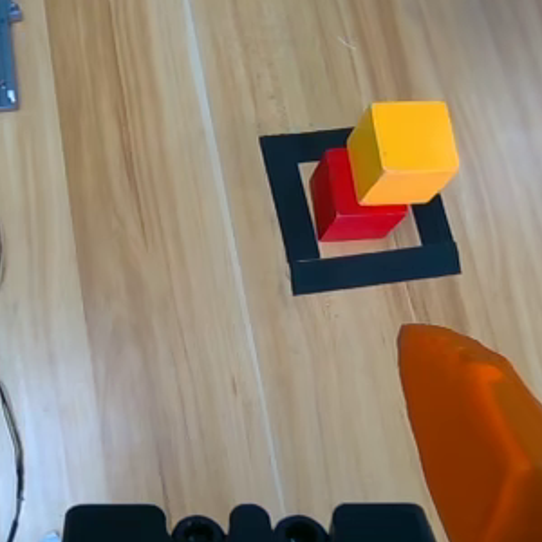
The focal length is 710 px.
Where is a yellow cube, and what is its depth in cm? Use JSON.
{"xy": [405, 152], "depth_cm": 34.3}
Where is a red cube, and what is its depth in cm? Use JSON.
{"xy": [340, 219], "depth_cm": 38.6}
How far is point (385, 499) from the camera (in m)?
0.391
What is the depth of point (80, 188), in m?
0.417
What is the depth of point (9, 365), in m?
0.389
